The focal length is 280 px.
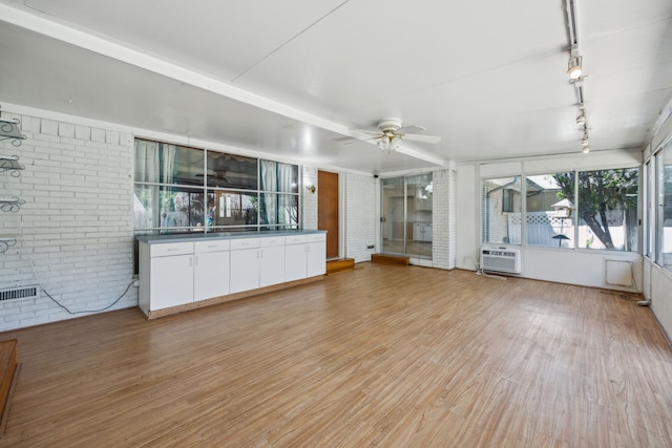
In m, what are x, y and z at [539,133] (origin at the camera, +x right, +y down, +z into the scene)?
(3.22, -1.43, 4.50)

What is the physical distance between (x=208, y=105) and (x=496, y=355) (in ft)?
13.4

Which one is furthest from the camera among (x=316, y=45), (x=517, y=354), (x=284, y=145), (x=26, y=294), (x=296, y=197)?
(x=296, y=197)

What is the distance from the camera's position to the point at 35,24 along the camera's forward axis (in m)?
1.95

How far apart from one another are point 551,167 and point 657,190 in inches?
79.6

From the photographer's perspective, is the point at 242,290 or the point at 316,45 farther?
the point at 242,290

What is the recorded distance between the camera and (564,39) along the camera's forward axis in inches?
84.3

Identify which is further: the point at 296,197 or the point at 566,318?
the point at 296,197

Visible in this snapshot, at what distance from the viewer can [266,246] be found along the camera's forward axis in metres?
4.95

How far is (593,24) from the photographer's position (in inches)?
77.9

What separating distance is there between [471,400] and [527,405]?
384 millimetres

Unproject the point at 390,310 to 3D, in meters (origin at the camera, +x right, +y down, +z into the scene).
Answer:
(0.78, 1.24, 4.09)

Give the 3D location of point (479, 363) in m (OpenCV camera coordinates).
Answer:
(1.34, 1.30, 2.65)

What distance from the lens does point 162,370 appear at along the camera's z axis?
8.19ft

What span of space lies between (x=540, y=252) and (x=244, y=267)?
6048 millimetres

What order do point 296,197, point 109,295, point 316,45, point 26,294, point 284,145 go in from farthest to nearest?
1. point 296,197
2. point 284,145
3. point 109,295
4. point 26,294
5. point 316,45

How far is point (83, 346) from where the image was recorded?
9.63 feet

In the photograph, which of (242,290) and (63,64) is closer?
(63,64)

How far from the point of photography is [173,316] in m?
3.82

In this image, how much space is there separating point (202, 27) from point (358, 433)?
118 inches

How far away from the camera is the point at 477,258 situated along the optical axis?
272 inches

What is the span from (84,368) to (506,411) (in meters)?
3.49

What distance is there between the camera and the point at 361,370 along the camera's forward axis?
2.50m
